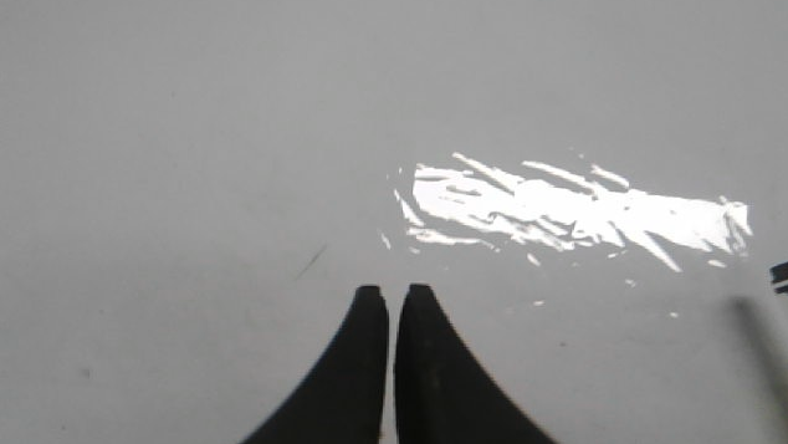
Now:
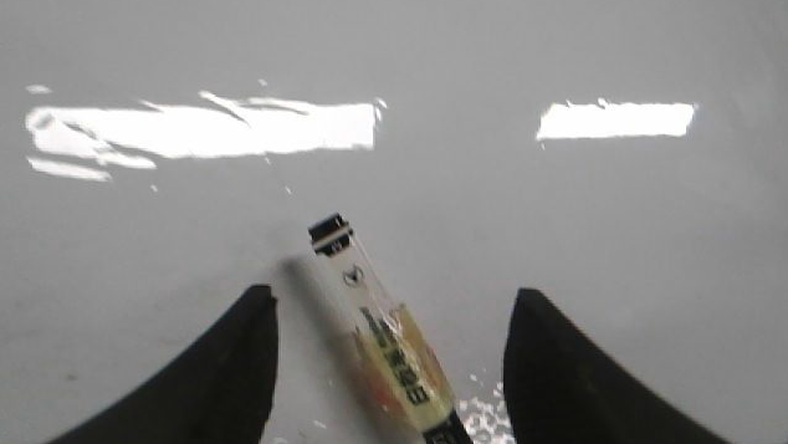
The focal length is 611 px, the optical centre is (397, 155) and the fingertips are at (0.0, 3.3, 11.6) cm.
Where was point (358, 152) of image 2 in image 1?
out of view
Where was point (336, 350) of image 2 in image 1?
[782, 397]
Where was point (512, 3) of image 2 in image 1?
out of view
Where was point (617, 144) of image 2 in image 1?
out of view
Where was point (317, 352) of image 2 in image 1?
[765, 394]
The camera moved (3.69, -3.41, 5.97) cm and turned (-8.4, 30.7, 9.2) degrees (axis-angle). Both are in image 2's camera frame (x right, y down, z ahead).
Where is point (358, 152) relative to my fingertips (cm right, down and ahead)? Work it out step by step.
In image 1: out of view, so can't triangulate
Depth by eye ≈ 26.6 cm
Right of the camera = (x − centre x) × depth ÷ focal length = (358 − 397) × 26.6 ÷ 611 = -1.7 cm
Down from the camera = (y − centre y) × depth ÷ focal length = (152 − 155) × 26.6 ÷ 611 = -0.1 cm
Offset = (right, down, depth) − fingertips = (-1.7, -0.1, 26.6) − (0.0, 3.3, 11.6) = (-1.7, -3.4, 15.0) cm
Between the fingers? no
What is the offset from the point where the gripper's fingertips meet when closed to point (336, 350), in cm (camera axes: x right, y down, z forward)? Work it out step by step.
In image 1: (782, 397)
Lens distortion: small
Without the rotation = (782, 397) rotated by (8.4, -30.7, -9.2) degrees = (427, 239)
Shift in y = 239 − 350 = -111 px
Pixels from centre = 239 − 155 = 84 px
Depth = (focal length × move down − pixels from centre × move ahead) ÷ shift = (611 × (-3.41) − 84 × 5.97) ÷ (-111) = (-2083.51 − 501.48) ÷ (-111) = -2584.99 ÷ (-111) = 23.3 cm
Right of the camera = (x − centre x) × depth ÷ focal length = (336 − 397) × 23.3 ÷ 611 = -2.3 cm
Down from the camera = (y − centre y) × depth ÷ focal length = (350 − 155) × 23.3 ÷ 611 = 7.4 cm
Offset = (right, down, depth) − fingertips = (-2.3, 7.4, 23.3) − (0.0, 3.3, 11.6) = (-2.3, 4.1, 11.7) cm
Between the fingers? no
